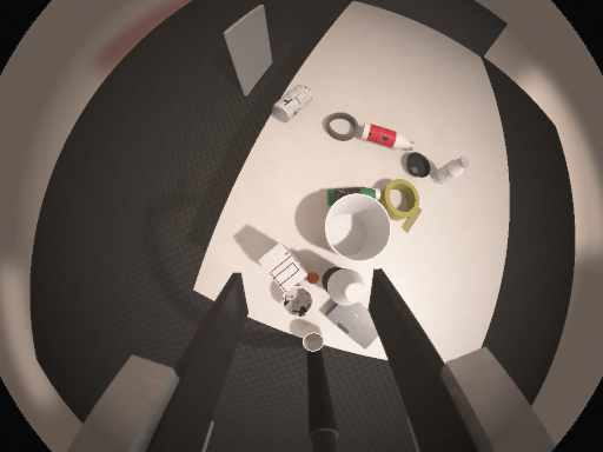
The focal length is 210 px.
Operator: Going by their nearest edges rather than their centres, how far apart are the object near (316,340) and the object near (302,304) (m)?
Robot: 0.04
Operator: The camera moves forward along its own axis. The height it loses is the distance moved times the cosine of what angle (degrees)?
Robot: 9
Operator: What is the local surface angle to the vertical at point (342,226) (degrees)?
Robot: 90
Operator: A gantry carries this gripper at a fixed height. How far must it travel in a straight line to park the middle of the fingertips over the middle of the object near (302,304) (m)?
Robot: 0.08
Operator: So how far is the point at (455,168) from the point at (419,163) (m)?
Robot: 0.13
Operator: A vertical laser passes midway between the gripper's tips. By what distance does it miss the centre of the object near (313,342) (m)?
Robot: 0.17
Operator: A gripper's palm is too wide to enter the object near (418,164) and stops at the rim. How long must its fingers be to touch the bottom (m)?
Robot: 0.02
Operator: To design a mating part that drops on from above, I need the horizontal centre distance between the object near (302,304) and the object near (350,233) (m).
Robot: 0.20
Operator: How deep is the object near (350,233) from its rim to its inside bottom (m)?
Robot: 0.12
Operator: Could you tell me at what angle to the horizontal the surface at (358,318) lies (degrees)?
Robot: 0
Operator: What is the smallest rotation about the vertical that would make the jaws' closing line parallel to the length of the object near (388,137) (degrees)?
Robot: 15
